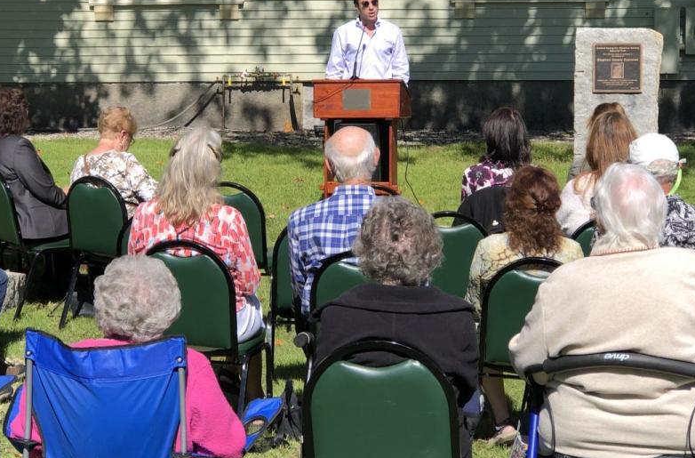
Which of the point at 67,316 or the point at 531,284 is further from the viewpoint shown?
the point at 67,316

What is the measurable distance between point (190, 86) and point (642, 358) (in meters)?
14.7

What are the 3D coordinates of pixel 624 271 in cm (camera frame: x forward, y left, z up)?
(377, -85, -13)

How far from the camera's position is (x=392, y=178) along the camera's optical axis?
10.0 m

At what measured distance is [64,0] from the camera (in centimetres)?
1775

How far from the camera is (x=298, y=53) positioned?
692 inches

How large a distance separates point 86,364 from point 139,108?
573 inches

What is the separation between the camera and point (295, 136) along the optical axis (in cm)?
1664

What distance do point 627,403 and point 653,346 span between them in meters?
0.19

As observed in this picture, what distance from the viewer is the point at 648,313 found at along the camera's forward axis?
3.71 m

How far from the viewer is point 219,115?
17.7 meters

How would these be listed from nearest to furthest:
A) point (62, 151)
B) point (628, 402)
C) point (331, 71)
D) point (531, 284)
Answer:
point (628, 402) → point (531, 284) → point (331, 71) → point (62, 151)

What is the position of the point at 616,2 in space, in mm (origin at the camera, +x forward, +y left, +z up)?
(17120, -3768, 3177)

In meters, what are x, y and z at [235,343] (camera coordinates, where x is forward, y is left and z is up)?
(5.50, 0.51, -0.52)

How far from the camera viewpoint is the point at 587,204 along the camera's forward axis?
6821 mm

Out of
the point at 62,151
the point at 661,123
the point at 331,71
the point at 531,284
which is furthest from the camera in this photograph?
the point at 661,123

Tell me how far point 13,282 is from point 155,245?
313 centimetres

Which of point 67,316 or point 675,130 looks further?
point 675,130

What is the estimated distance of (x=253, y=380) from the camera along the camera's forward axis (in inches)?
236

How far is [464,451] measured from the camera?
13.2 ft

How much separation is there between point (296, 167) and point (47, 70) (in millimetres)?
6324

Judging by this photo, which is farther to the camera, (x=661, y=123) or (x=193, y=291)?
(x=661, y=123)

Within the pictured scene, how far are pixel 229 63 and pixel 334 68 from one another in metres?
6.41
